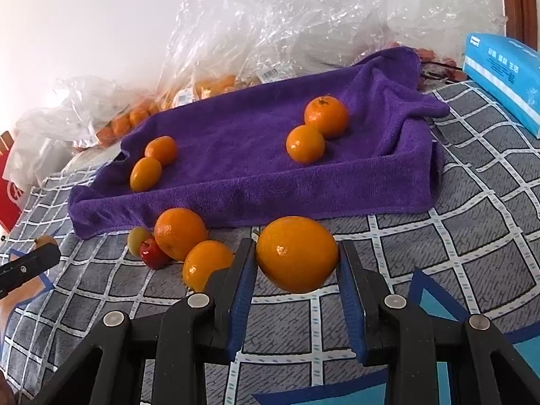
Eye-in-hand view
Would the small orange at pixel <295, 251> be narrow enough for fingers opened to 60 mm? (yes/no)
Yes
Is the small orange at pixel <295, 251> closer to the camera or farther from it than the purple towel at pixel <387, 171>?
Closer
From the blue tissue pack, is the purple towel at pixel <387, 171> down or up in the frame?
Down
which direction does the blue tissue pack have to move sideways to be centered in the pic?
Left
